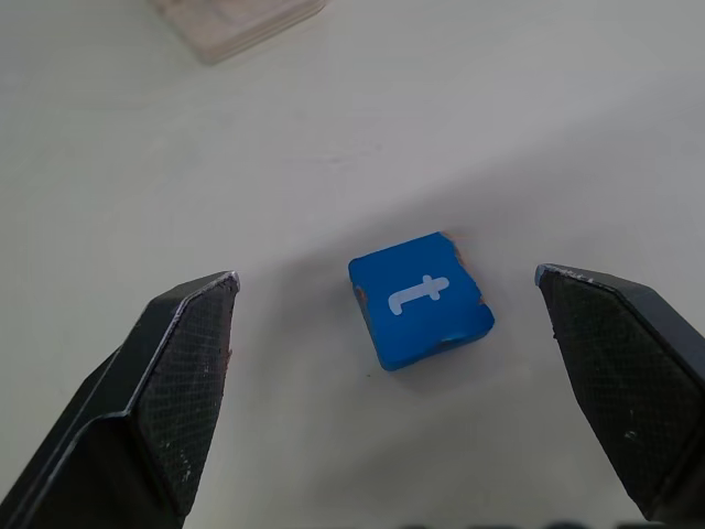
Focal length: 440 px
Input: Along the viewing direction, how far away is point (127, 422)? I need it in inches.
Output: Around 2.2 in
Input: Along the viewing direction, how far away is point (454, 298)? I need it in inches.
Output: Around 4.3 in
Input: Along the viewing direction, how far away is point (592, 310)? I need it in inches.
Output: Around 3.1 in
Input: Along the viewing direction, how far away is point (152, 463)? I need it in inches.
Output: Around 2.4 in
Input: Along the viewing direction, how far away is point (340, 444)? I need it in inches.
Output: Around 4.1 in
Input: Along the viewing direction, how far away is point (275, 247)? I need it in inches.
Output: Around 5.3 in
